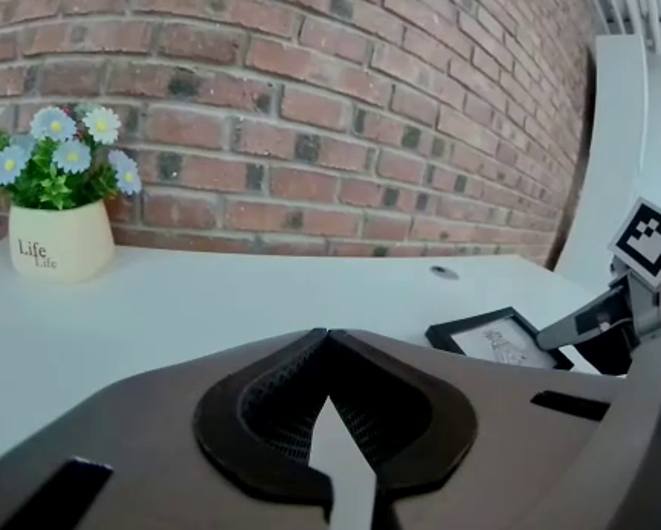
[INFO] the spot at <219, 196> camera distance: 30 cm.
[INFO] the spot at <449, 74> camera distance: 33 cm.
[INFO] distance from the spot at <449, 74> to the spot at <431, 228>: 33 cm.
